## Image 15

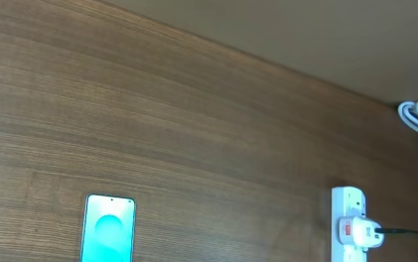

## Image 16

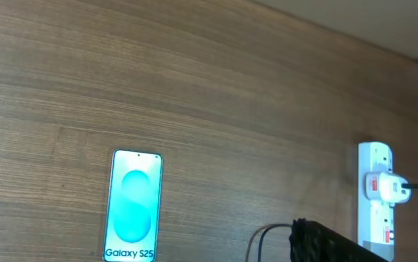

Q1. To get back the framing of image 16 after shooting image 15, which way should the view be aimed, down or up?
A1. Down

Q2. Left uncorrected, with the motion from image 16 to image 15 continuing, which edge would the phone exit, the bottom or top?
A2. Bottom

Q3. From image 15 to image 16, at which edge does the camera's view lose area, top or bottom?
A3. Top

